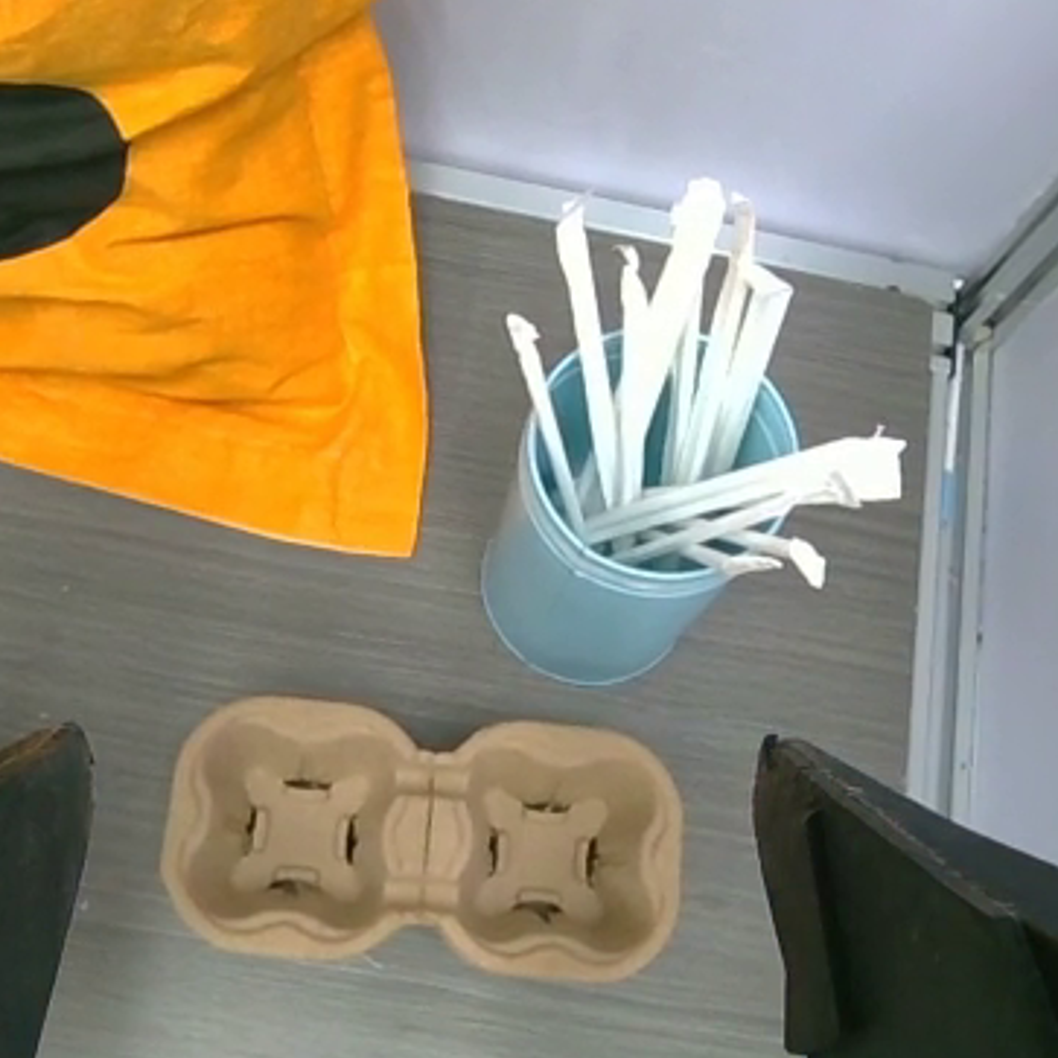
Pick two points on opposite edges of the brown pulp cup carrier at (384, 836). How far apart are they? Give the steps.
Physical size ≈ 21.0 cm
Endpoints: (169, 815), (676, 866)
Apparent size = sqrt((676 - 169)^2 + (866 - 815)^2) = 510 px
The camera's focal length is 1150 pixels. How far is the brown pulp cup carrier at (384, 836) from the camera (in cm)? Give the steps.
Depth = focal length * physical size / apparent size = 1150 * 21.0 / 510 = 47.4 cm
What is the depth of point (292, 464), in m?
0.578
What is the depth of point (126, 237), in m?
0.498
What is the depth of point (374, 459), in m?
0.580
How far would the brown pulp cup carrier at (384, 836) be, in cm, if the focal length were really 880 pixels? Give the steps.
Depth = focal length * physical size / apparent size = 880 * 21.0 / 510 = 36.2 cm
